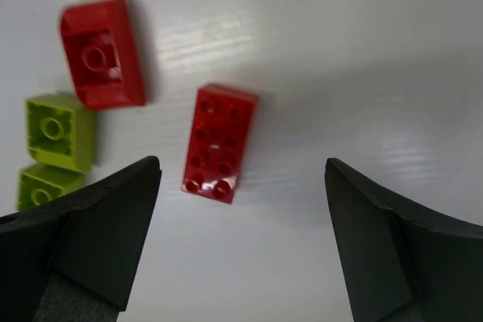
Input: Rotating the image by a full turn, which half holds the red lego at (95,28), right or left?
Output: left
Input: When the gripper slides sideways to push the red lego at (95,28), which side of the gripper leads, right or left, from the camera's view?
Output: left
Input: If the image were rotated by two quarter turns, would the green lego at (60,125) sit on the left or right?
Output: right
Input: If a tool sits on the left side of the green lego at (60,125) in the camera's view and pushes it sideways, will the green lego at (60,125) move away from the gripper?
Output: no
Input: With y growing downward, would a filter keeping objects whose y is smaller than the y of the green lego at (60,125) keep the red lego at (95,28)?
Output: yes
